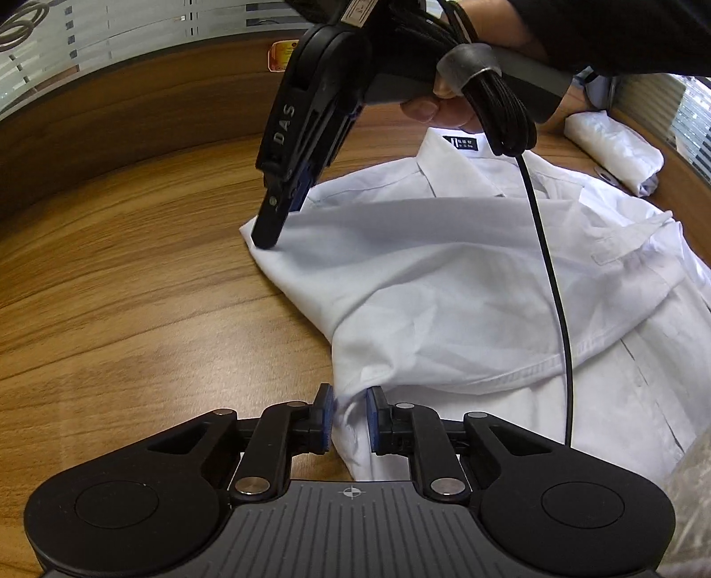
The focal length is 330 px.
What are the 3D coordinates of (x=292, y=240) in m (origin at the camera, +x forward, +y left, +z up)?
(0.213, 0.043, 0.039)

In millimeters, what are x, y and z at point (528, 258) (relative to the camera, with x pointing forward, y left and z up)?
(209, -119, 29)

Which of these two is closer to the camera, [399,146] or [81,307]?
[81,307]

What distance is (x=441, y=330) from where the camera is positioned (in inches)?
6.39

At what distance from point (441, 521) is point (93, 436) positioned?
0.193 metres

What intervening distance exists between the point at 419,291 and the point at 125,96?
366mm

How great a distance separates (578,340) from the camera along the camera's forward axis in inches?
7.45

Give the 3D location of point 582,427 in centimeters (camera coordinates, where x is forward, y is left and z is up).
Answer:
(16.0, -14.1, -7.9)

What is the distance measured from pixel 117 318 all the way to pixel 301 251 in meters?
0.137

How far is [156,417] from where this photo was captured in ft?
0.493

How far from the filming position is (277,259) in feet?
0.675

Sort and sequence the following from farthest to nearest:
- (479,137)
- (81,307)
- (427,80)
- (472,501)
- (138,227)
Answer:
(479,137), (138,227), (81,307), (427,80), (472,501)

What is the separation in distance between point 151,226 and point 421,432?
0.267m

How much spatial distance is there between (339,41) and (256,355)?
167 millimetres

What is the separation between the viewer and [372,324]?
16.0 centimetres

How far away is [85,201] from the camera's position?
0.842ft

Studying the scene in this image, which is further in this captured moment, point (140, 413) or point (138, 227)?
point (138, 227)

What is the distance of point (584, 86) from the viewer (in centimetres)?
43.8

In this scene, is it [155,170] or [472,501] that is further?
[155,170]

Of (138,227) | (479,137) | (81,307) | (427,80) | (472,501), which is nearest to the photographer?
(472,501)

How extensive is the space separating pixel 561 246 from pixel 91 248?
392mm

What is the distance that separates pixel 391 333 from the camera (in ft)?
0.517

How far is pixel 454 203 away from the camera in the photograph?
0.223 m
